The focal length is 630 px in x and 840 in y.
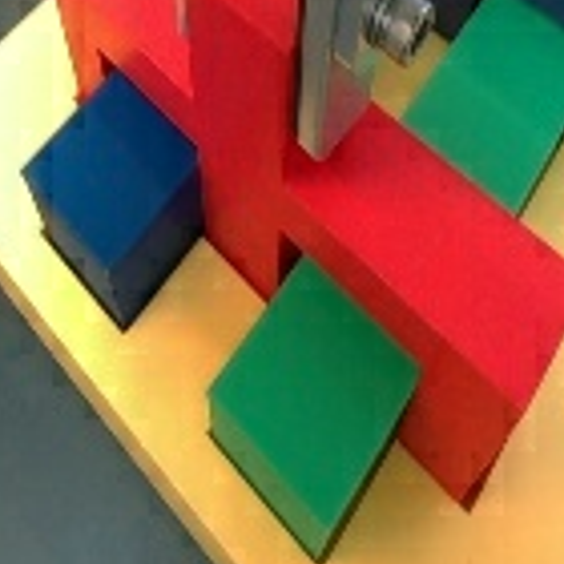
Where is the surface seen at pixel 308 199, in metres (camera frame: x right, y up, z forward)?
(0.006, 0.014, 0.145)

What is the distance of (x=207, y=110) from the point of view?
0.15 meters

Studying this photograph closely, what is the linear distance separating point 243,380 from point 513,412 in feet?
0.20

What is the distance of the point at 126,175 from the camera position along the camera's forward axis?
6.71 inches

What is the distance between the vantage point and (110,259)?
0.16 m

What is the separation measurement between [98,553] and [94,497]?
0.01 metres

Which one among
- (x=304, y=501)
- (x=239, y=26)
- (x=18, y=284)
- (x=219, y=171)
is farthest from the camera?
(x=18, y=284)

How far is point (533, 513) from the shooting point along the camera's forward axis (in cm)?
17.4

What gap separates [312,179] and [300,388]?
0.123ft

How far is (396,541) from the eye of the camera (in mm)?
170

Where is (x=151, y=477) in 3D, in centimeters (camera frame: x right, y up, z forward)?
(-4.3, -4.8, 20.9)

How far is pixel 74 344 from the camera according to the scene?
183mm

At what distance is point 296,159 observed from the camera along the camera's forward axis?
147 mm

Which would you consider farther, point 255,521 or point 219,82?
point 255,521

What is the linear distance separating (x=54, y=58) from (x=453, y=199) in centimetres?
14.9

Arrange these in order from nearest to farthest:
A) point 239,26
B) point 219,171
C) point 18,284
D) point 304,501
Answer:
point 239,26
point 304,501
point 219,171
point 18,284

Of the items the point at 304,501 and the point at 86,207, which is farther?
the point at 86,207

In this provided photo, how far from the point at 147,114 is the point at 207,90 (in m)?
0.04

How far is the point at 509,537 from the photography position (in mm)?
172

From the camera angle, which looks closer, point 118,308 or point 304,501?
point 304,501

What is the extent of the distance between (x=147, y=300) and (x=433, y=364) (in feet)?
0.28

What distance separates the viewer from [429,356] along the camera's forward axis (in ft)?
0.47

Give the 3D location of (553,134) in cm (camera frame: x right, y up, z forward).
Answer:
(7.7, 3.2, 18.2)
